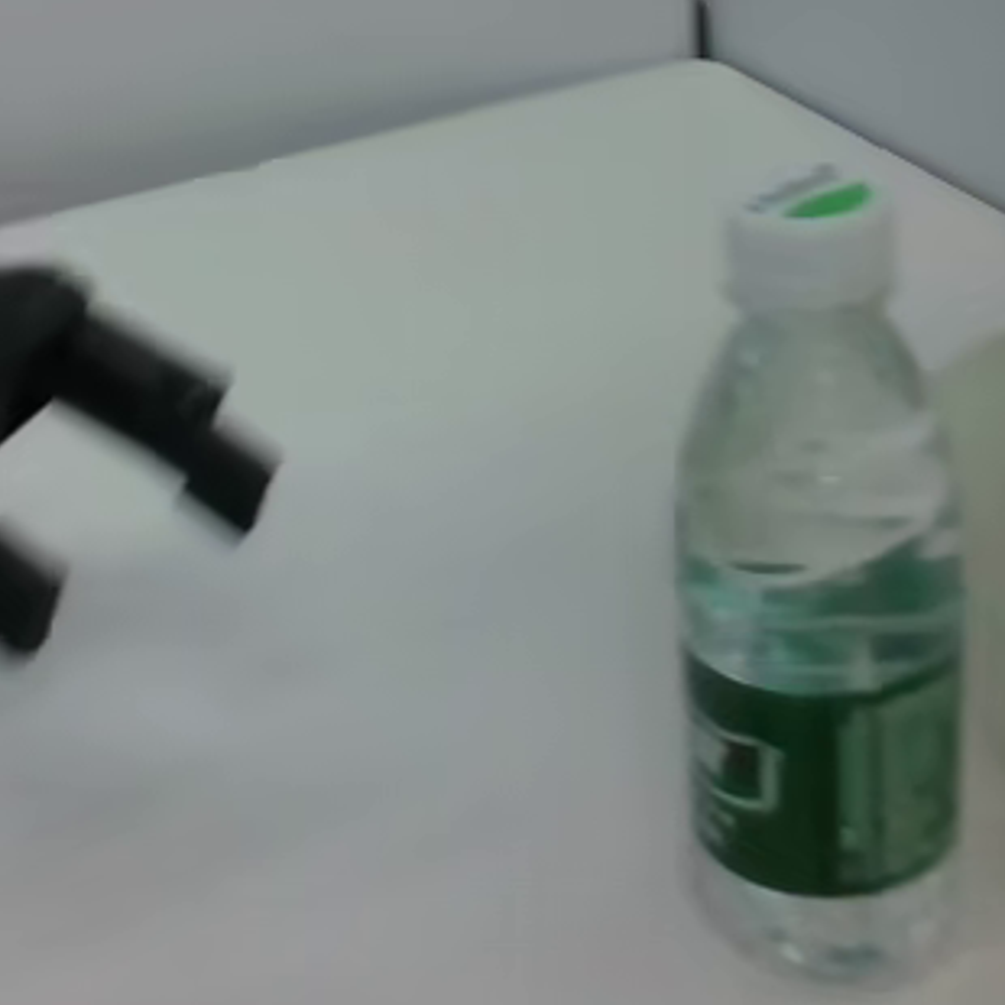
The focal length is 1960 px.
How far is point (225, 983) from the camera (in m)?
0.453
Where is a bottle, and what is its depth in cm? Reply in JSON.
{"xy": [818, 588], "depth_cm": 38.3}
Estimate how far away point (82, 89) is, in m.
0.888
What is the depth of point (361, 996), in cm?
44.5
